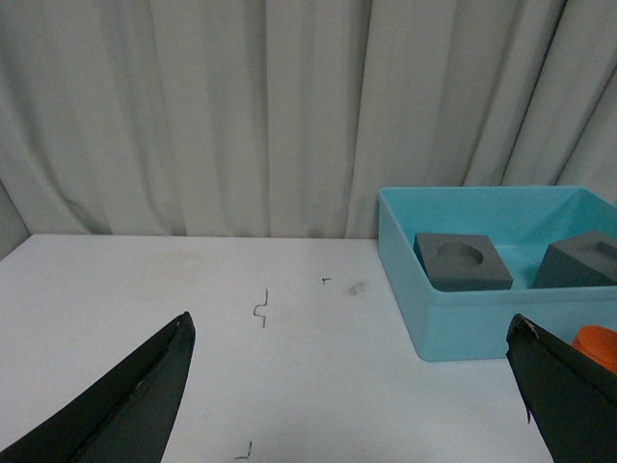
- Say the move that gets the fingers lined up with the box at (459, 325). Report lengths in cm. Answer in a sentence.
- Move 13.8 cm right and 19.1 cm down to align with the box at (459, 325).
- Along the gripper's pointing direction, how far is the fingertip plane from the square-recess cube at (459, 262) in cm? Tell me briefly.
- Close to 28.8 cm.
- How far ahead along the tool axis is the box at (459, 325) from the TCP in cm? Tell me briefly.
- 20.2 cm from the fingertips.
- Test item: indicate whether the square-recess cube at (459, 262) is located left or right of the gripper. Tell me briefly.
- Should be right.
